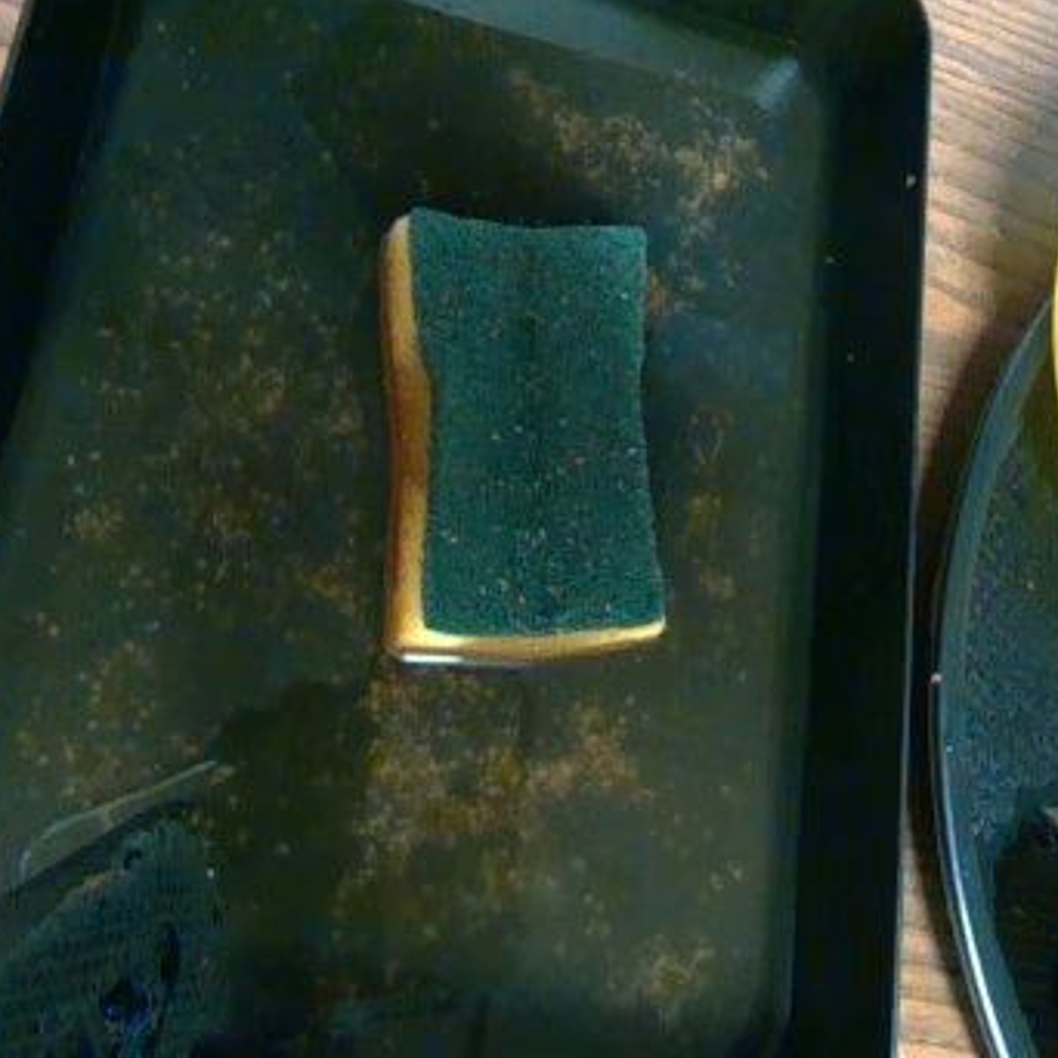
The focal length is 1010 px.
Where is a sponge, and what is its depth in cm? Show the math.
Pixel: (521, 561)
Endpoints: (524, 230), (524, 660)
Span in pixels = 660 - 230 = 430 px
Real span ~ 8.9 cm
Depth = focal length * real span / span in pixels = 1010 * 8.9 / 430 = 20.9 cm
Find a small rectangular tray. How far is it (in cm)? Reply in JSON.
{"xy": [570, 846], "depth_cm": 21.5}
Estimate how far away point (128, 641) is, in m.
0.198
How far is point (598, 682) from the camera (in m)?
0.224
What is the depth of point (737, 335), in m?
0.252
